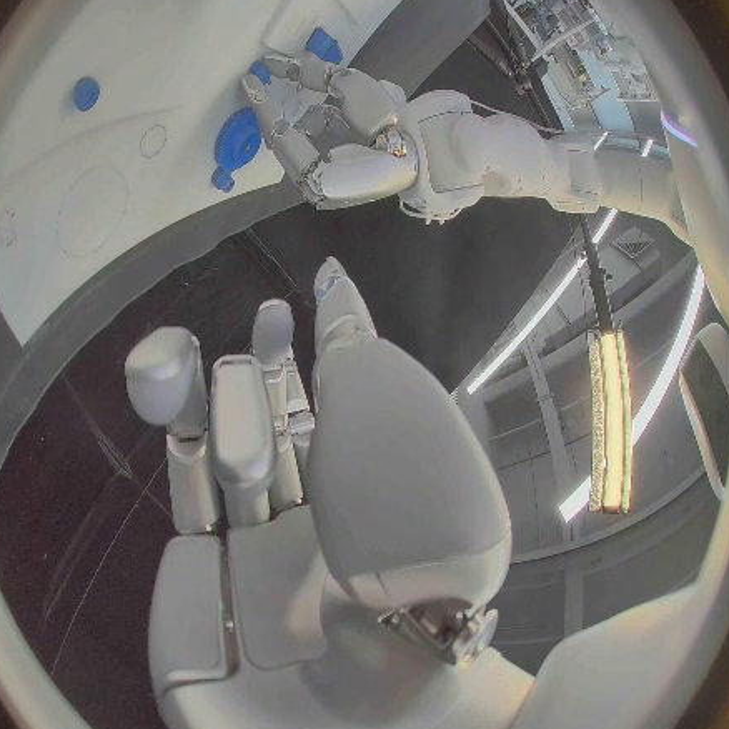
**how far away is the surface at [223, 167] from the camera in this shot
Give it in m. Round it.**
0.17 meters

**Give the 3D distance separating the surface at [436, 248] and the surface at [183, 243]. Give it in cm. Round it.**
91 centimeters

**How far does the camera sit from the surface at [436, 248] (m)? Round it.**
0.89 meters

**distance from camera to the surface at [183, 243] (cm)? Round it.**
21 centimeters

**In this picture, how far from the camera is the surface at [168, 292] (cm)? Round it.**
56 centimeters

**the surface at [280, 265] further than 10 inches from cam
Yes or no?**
Yes

